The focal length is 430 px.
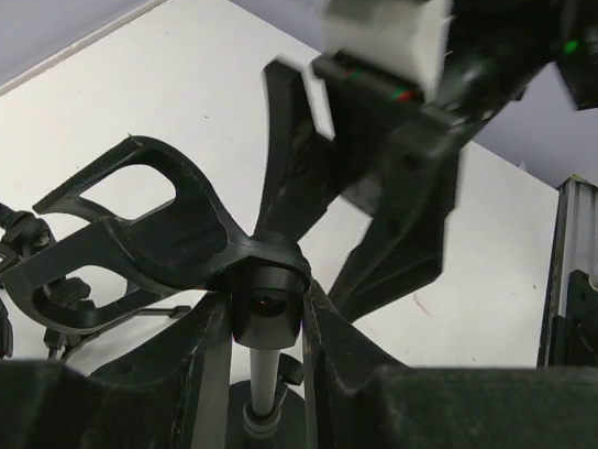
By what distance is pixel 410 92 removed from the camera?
174mm

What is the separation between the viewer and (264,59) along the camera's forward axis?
67.8 cm

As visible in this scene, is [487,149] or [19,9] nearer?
[19,9]

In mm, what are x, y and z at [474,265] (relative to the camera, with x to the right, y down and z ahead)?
(229, 54, 566)

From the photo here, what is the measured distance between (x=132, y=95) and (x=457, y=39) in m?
0.46

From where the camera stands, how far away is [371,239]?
0.19m

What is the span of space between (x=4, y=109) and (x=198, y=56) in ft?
0.88

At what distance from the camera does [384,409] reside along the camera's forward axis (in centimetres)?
4.0

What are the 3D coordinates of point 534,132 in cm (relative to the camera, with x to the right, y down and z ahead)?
(38.7, -15.0, 71.5)

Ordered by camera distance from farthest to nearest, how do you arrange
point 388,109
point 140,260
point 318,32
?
1. point 318,32
2. point 388,109
3. point 140,260

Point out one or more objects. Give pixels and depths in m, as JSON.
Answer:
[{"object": "stand clip", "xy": [154, 226], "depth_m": 0.113}]

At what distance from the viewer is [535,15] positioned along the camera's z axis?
214mm

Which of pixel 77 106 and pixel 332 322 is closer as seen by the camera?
pixel 332 322

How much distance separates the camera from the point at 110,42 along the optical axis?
60.3 cm

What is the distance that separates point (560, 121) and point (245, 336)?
729 millimetres

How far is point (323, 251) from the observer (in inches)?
20.05

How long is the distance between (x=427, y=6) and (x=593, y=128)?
2.188ft

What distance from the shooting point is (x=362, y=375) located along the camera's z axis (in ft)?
0.23
